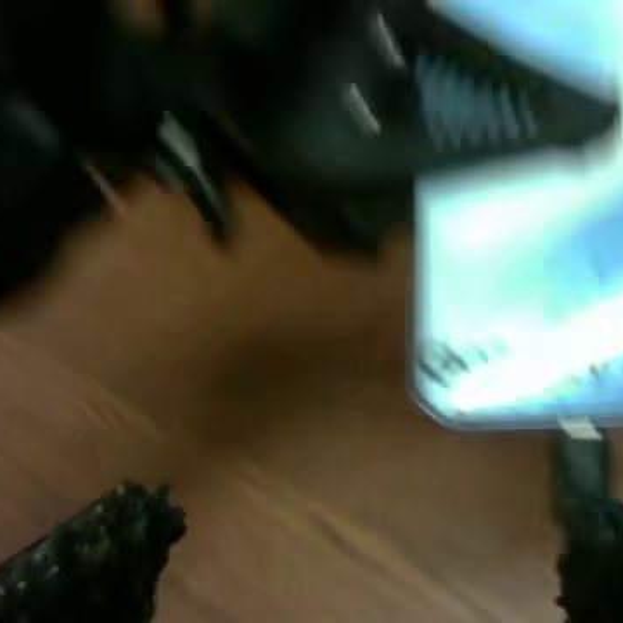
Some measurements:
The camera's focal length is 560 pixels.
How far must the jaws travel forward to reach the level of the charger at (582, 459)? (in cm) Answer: approximately 3.3 centimetres
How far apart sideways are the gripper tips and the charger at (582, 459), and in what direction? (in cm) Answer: right 4.9 centimetres
